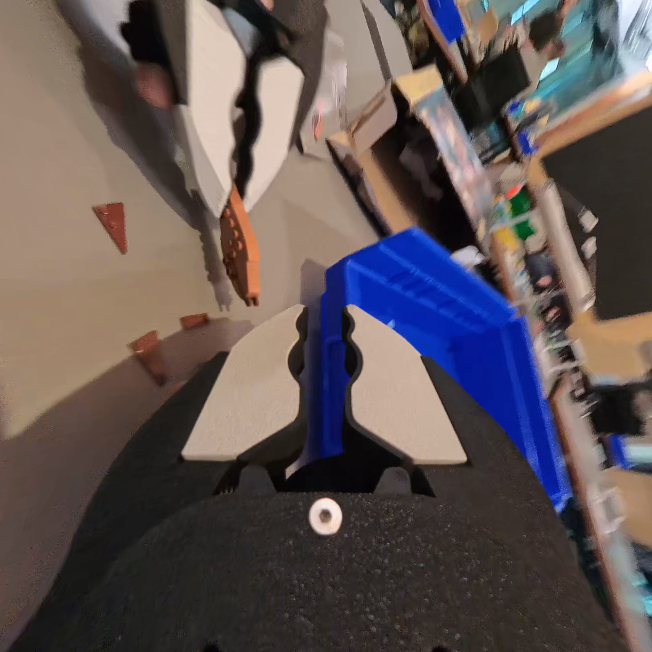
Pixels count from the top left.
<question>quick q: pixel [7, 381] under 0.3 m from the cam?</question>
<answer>yes</answer>
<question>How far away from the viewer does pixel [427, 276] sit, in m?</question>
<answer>approximately 0.244 m</answer>
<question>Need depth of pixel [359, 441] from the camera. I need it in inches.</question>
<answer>approximately 2.8 in</answer>
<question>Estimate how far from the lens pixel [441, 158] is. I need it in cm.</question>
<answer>approximately 34.9 cm</answer>
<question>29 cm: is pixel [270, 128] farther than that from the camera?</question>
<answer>no</answer>
